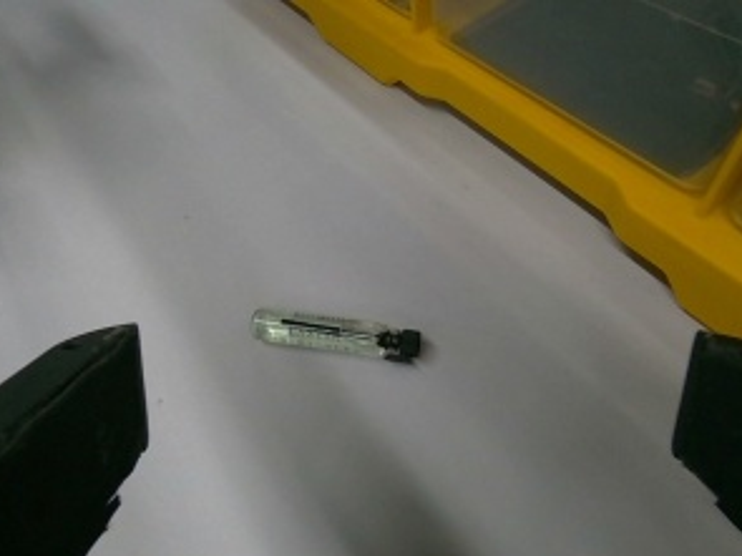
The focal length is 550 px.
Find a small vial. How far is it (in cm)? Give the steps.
Location: (285, 328)
Endpoints: (252, 322), (418, 346)
Size in pixels = sqrt((418 - 252)**2 + (346 - 322)**2) = 168 px
Physical size ~ 5.4 cm
Distance from the camera = focal length * physical size / size in pixels = 550 * 5.4 / 168 = 17.7 cm
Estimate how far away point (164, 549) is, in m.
0.147
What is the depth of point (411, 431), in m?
0.153
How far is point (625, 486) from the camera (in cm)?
13.7
